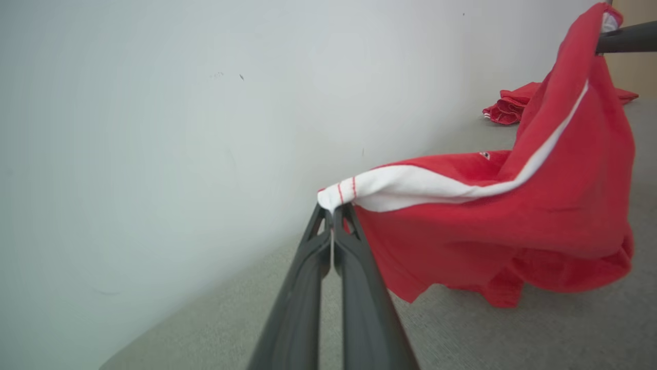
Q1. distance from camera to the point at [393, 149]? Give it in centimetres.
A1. Estimated at 60.3 cm.

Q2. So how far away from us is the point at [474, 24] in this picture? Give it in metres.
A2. Maybe 0.618 m.

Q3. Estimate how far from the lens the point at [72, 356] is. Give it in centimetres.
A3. Roughly 39.0 cm from the viewpoint.

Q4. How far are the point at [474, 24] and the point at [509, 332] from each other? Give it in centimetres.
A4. About 70.2 cm apart.

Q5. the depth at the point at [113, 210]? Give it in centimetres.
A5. It's about 37.4 cm away.

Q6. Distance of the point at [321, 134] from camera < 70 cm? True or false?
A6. true

